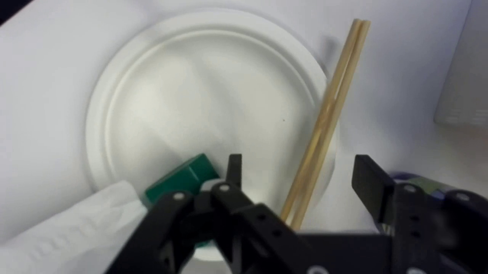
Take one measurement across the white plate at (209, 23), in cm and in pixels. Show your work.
Actual size: about 14.4 cm
Opposite edges: (94, 89), (315, 120)
Apparent size = sqrt((315 - 94)^2 + (120 - 89)^2) = 223 px
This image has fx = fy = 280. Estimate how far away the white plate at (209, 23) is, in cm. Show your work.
Distance = focal length * actual size / apparent size = 280 * 14.4 / 223 = 18.1 cm
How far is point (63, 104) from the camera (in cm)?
17.5
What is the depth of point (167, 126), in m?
0.18
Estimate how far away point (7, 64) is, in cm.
16.8
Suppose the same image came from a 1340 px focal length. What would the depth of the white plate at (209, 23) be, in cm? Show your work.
Distance = focal length * actual size / apparent size = 1340 * 14.4 / 223 = 86.5 cm
